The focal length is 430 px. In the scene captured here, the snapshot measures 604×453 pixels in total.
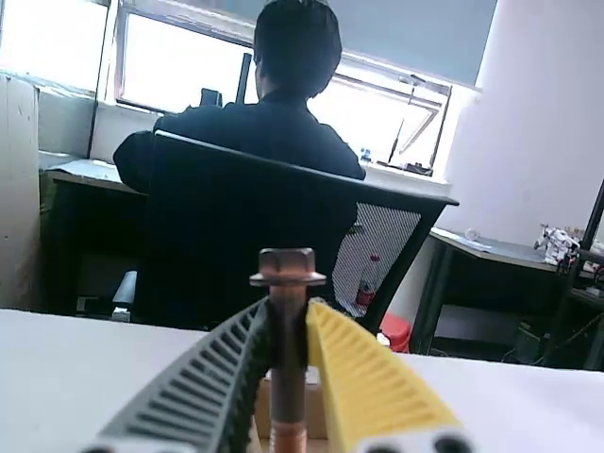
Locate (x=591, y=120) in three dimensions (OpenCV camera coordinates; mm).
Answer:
(1541, -577, 2275)

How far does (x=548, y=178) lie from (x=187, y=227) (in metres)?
2.23

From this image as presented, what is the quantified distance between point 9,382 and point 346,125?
2.07 m

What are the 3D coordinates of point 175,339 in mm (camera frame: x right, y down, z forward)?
(-149, 130, 501)

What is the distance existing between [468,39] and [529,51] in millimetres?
370

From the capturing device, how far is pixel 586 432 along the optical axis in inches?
17.94

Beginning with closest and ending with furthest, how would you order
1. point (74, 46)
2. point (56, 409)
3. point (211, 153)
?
point (56, 409) < point (211, 153) < point (74, 46)

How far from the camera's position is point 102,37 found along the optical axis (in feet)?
6.38

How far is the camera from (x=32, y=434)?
1.012ft

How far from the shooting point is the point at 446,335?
2.40m

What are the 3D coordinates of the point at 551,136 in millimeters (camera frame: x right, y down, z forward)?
(1325, -490, 2275)

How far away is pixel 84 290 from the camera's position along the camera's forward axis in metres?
1.67

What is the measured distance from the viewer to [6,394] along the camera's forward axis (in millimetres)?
350

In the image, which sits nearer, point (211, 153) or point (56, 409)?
point (56, 409)

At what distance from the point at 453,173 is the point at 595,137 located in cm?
80.1

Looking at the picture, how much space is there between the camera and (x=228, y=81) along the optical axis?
214.3 cm

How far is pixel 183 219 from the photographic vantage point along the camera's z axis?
70.2cm

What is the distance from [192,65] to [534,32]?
174.0 centimetres

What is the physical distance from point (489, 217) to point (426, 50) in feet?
3.08

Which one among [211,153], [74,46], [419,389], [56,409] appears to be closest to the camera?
[419,389]

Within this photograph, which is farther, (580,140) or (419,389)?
(580,140)

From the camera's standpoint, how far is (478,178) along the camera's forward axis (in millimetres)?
2283

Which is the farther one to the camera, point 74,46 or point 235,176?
point 74,46
